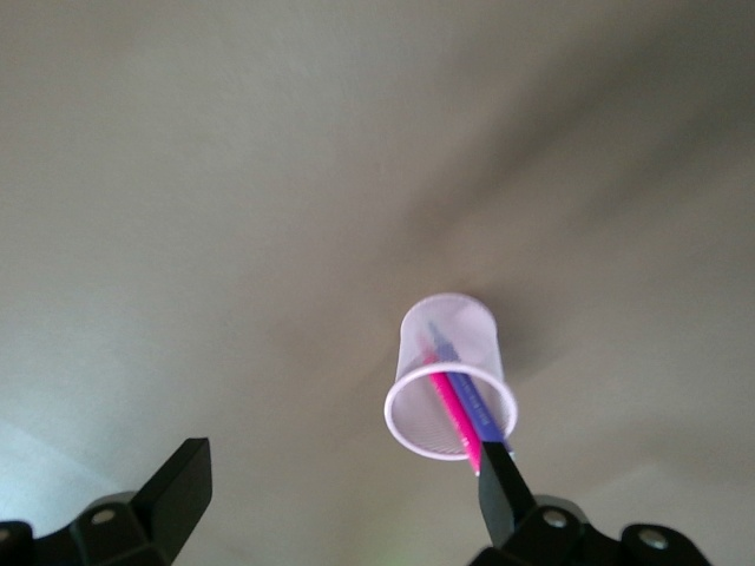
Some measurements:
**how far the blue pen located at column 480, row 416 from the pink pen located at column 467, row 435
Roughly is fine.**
It comes to 19 millimetres.

